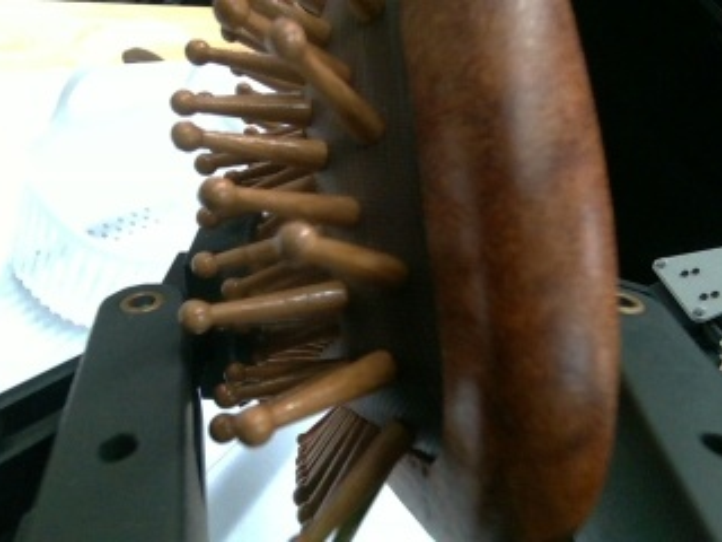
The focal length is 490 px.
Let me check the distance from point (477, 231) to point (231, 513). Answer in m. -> 0.267 m
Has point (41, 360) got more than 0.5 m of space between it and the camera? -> no
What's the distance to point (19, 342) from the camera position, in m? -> 0.241 m
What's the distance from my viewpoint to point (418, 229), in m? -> 0.066 m
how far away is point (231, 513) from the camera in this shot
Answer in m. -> 0.264 m
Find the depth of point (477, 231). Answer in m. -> 0.052 m
